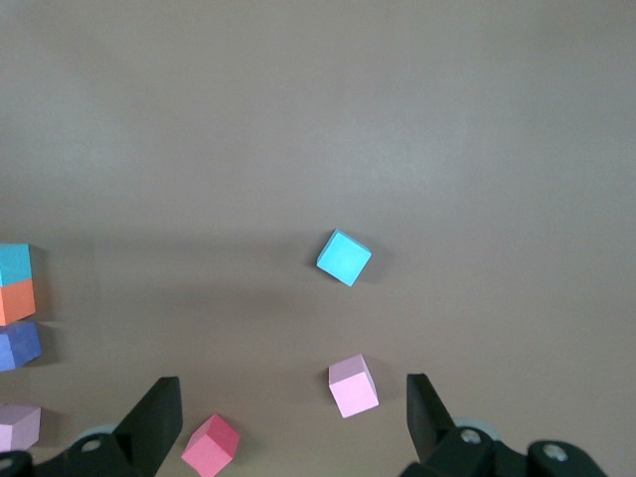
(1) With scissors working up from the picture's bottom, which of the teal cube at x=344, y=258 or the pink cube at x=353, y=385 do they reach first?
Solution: the pink cube
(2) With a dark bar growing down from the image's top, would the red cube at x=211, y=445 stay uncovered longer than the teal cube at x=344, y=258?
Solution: yes
